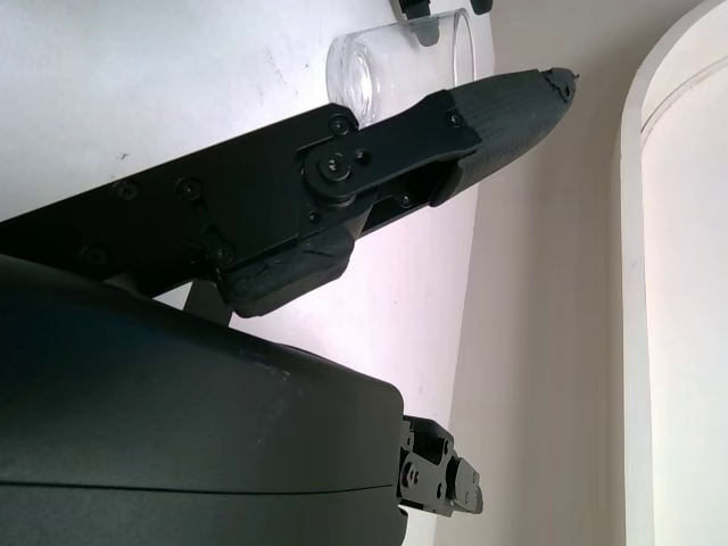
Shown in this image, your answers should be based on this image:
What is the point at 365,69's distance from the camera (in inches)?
11.61

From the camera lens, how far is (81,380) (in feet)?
0.170

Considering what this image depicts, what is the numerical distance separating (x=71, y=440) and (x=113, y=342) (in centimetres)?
1.2

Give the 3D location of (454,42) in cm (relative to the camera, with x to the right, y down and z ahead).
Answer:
(5.0, -14.4, 27.6)

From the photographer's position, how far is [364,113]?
305 mm

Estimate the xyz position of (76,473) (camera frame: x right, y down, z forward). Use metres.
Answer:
(-0.034, 0.023, 0.051)

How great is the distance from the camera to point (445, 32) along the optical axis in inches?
10.83

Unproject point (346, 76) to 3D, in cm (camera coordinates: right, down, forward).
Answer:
(-1.8, -13.2, 29.7)

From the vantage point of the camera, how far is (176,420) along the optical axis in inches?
2.38

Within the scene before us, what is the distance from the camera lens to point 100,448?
0.053 meters

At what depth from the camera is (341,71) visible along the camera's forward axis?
0.296 m

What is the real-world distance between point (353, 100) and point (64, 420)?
0.284 meters

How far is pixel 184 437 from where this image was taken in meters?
0.061

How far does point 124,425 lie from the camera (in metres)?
0.055
